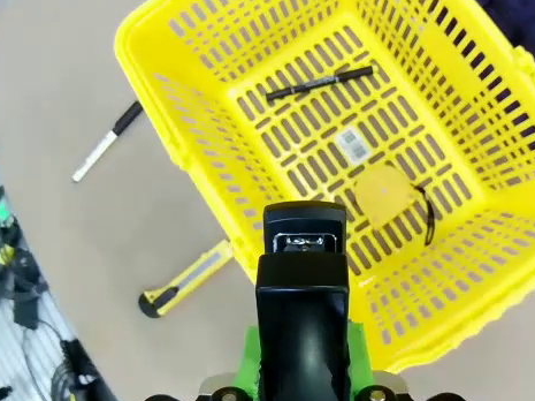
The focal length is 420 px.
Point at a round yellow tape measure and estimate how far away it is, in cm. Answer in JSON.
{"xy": [382, 190], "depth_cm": 43.6}
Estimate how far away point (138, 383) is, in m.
0.50
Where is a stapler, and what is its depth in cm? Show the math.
Location: (302, 315)
Endpoints: (261, 337), (348, 335)
Size in the image = √((348 − 261)² + (337 − 335)²) = 87 px
Real size ≈ 2.5 cm
Distance from the camera = focal length × real size / size in the image = 420 × 2.5 / 87 = 12.1 cm
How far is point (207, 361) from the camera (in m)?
0.49
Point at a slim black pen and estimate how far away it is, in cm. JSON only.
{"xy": [320, 82], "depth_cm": 45.2}
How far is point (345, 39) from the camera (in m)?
0.46
